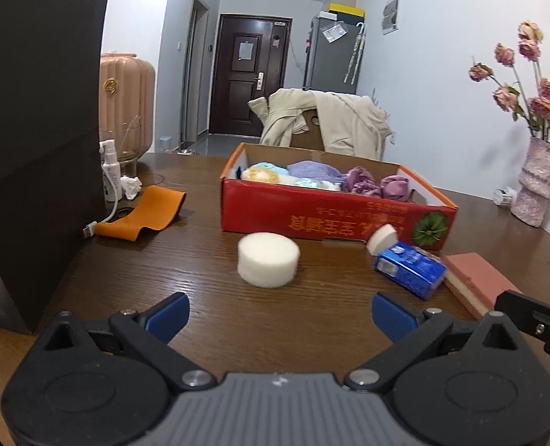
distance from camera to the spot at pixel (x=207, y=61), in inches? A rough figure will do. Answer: 149 inches
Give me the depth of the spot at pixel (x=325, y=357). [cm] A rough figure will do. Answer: 21 centimeters
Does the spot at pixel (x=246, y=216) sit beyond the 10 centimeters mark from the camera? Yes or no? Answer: Yes
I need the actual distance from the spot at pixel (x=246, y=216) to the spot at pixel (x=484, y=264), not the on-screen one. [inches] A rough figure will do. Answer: 12 inches
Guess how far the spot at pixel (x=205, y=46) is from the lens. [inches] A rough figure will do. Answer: 139 inches
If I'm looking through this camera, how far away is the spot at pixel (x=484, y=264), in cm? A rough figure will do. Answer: 29 centimeters
